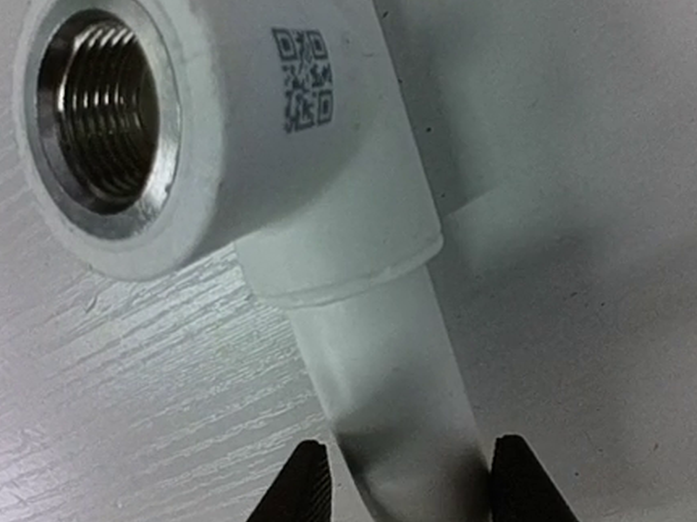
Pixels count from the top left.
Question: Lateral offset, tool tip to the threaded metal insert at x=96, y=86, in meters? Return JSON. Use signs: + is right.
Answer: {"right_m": -0.040}

